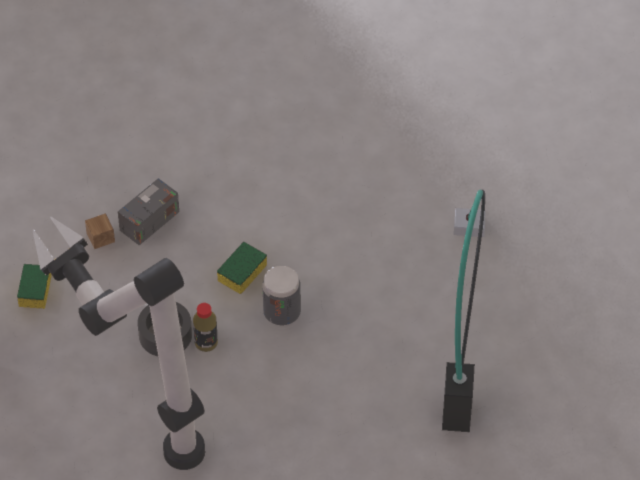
If you measured straight from the spot at pixel (158, 127) to the block at (100, 231) with a ruler, what would you get? Roughly is fine.
My estimate is 1 foot.

Could you check if the bottle at (205, 328) is closer to the camera than 30 feet?
yes

What is the depth value of the block at (100, 231)? Roughly is fine.
The camera is 17 feet from the block at (100, 231).

